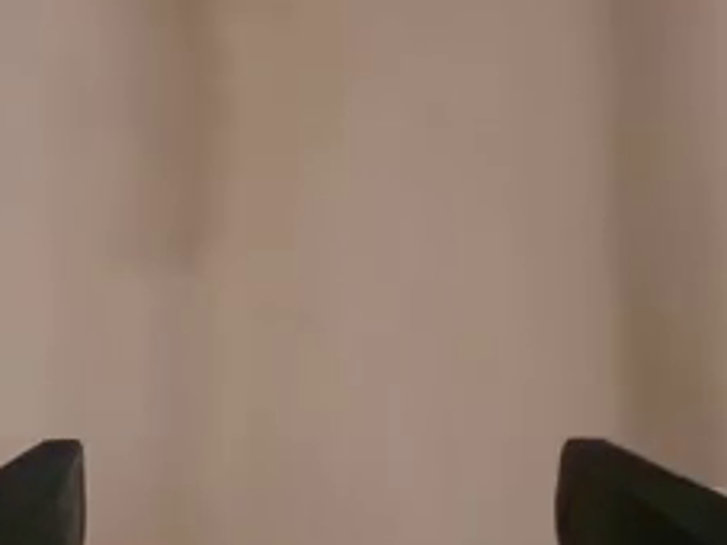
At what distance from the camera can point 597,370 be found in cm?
28.6

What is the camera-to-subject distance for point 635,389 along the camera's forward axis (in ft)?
0.940

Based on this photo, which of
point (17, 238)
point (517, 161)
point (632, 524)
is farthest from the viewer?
point (517, 161)

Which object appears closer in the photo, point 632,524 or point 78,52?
point 632,524

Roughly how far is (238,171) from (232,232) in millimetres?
17

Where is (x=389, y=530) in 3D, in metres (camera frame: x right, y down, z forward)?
(0.006, 0.065, 0.264)

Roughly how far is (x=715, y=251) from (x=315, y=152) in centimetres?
11.5

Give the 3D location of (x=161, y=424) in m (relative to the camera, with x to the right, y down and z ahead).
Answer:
(-0.052, 0.039, 0.260)

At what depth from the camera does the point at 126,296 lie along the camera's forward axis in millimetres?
267

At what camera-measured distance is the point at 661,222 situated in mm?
302

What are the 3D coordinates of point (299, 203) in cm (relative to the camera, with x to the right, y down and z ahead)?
(-1.8, -1.8, 28.3)

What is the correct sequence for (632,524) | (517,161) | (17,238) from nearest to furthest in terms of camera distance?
(632,524)
(17,238)
(517,161)

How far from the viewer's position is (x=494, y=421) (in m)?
0.277

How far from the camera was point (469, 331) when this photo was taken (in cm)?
28.2

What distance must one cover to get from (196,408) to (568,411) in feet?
0.321

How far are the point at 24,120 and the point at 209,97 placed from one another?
0.051 metres

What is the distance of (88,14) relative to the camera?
286mm

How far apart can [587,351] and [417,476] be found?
5.8cm

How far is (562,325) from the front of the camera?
0.943 feet

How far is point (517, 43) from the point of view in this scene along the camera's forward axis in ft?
1.012

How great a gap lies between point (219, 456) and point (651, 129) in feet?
0.505

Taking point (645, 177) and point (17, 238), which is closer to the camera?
point (17, 238)
